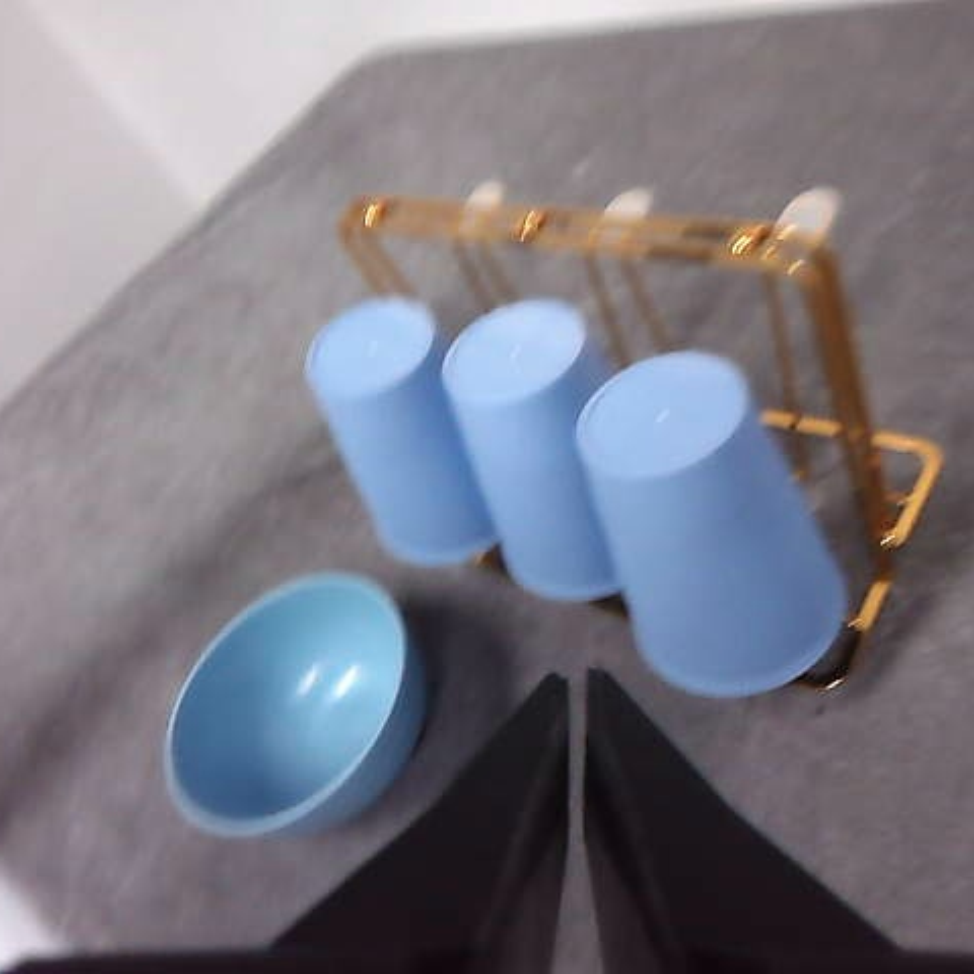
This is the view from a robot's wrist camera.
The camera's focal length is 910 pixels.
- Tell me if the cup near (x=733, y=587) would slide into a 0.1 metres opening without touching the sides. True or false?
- true
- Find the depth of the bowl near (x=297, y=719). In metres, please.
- Approximately 0.447 metres.
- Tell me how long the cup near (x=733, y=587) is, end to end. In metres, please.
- 0.125 metres or so.
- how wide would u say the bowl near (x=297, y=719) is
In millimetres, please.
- About 120 millimetres.
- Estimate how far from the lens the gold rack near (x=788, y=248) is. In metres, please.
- It's 0.275 metres away.
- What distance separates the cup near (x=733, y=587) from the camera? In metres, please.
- The cup near (x=733, y=587) sits about 0.300 metres away.
